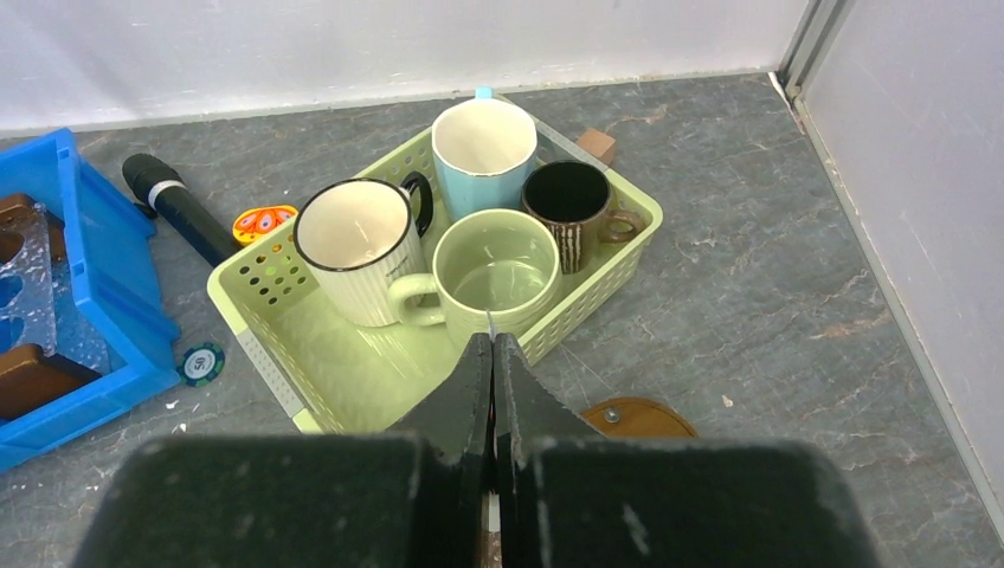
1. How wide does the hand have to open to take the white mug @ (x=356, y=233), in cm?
roughly 8.5 cm
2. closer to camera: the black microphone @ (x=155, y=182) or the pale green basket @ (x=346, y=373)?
the pale green basket
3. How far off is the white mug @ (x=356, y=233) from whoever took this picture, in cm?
roughly 41.3 cm
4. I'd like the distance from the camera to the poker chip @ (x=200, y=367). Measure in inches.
roughly 17.2 in
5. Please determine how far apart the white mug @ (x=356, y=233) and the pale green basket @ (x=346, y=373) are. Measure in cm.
roughly 11.6 cm
